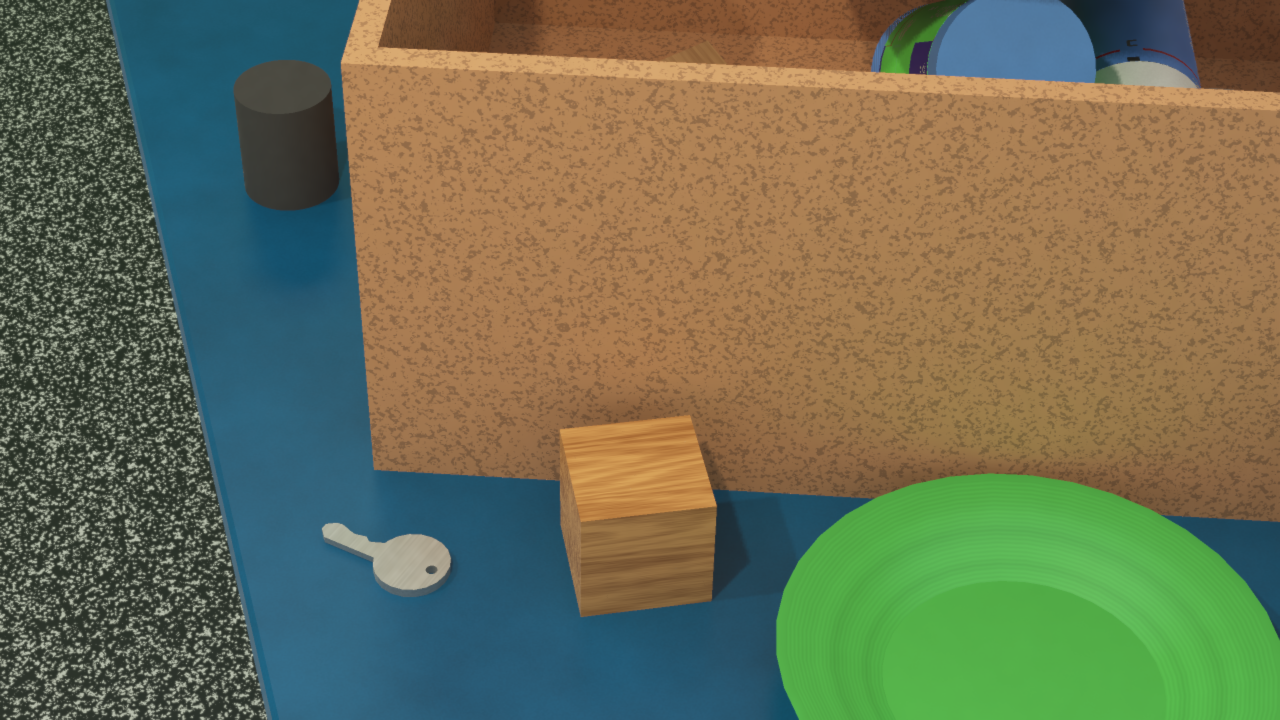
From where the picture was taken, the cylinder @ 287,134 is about 35.1 inches away.
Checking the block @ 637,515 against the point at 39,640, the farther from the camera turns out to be the point at 39,640.
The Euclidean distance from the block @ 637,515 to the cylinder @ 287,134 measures 10.1 inches.
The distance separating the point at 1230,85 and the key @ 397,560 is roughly 17.7 inches.
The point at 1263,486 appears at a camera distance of 30.7 inches.
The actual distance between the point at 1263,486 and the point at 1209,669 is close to 3.4 inches.
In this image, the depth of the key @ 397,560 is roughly 30.0 inches.
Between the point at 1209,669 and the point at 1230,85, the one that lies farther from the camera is the point at 1230,85.
